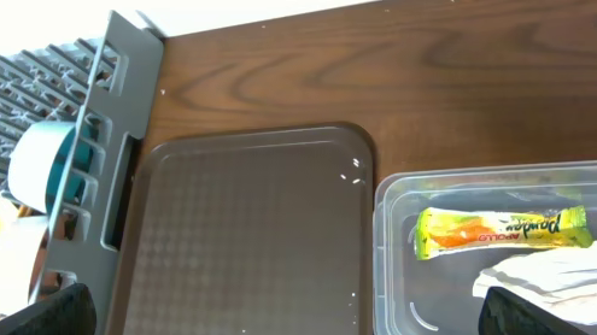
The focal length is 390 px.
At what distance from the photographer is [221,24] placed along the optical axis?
21.73 inches

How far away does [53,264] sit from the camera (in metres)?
0.390

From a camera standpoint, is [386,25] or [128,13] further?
[128,13]

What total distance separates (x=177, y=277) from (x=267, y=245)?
0.113 metres

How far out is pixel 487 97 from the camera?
1.333ft

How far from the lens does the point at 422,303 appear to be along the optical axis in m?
0.355

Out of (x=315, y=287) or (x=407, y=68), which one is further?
(x=407, y=68)

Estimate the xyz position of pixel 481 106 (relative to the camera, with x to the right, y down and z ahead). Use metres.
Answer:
(0.185, -0.061, 0.404)

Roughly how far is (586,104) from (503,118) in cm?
7.1

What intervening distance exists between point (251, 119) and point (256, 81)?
5.5 centimetres

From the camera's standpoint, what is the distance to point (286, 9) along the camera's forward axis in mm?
515

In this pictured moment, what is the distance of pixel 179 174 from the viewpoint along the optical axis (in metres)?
0.486

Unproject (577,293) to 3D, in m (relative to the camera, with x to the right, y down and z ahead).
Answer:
(0.219, 0.099, 0.311)

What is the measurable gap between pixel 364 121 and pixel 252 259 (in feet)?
0.641

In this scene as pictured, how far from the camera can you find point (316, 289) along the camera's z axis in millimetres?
388

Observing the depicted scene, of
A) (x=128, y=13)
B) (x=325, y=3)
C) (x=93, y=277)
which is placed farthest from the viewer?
(x=128, y=13)

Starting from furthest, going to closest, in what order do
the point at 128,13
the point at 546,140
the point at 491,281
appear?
the point at 128,13 > the point at 546,140 > the point at 491,281

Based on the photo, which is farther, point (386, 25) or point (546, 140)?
point (386, 25)

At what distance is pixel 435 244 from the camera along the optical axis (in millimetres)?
348

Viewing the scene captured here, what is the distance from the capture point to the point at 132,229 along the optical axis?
1.561 ft

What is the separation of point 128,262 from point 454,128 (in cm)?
39.9

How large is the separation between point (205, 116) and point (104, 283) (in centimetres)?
24.0

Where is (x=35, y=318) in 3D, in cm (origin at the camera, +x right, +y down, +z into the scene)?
(-5.2, 3.0, 7.3)
